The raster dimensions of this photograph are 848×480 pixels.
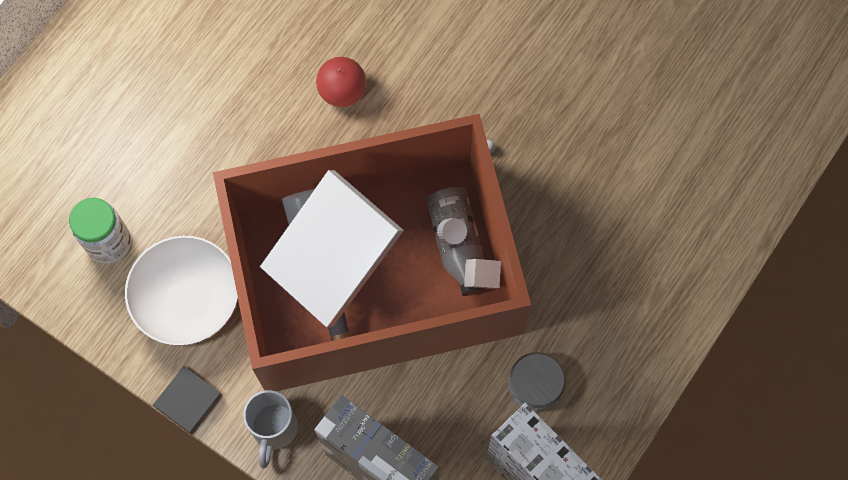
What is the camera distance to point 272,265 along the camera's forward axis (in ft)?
6.49

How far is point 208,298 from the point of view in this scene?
2110mm

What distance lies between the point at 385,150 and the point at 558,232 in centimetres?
31.2

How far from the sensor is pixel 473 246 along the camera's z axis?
2.07 m

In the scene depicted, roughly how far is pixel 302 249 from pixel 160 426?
3.106 ft

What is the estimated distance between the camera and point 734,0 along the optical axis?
2267 mm

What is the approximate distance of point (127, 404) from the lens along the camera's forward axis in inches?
109.24

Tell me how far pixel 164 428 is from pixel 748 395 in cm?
117.9

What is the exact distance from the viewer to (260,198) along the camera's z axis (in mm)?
2101

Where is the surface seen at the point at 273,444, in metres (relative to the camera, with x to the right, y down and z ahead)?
(-0.220, 0.298, 2.003)

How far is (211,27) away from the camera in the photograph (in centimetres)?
225.7

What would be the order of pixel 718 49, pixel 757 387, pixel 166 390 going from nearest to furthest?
1. pixel 166 390
2. pixel 718 49
3. pixel 757 387

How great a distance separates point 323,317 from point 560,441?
0.38 m

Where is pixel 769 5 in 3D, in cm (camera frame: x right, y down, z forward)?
(57.0, -38.7, 226.4)

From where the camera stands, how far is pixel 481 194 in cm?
211.0

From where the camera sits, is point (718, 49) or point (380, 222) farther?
point (718, 49)

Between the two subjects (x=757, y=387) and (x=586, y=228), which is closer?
(x=586, y=228)
